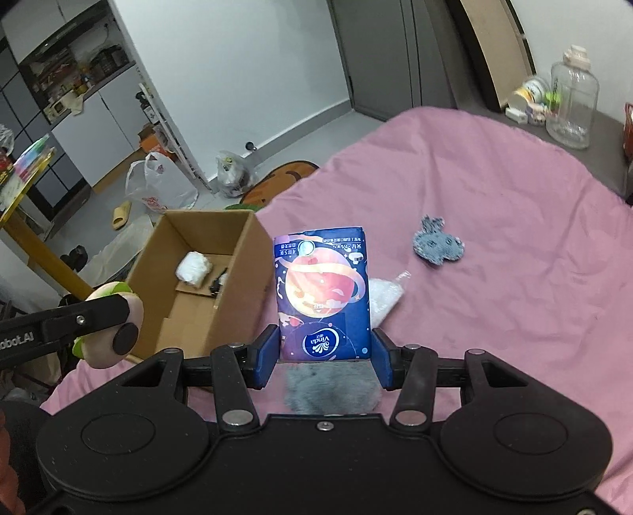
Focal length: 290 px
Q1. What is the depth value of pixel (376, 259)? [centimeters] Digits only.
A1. 35.2

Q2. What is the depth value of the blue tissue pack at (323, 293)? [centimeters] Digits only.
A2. 13.4

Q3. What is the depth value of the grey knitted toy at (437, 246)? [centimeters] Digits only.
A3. 32.0

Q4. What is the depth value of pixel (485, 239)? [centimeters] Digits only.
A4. 32.4

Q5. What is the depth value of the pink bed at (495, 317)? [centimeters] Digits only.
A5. 26.8

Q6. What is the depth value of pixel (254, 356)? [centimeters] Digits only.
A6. 9.8

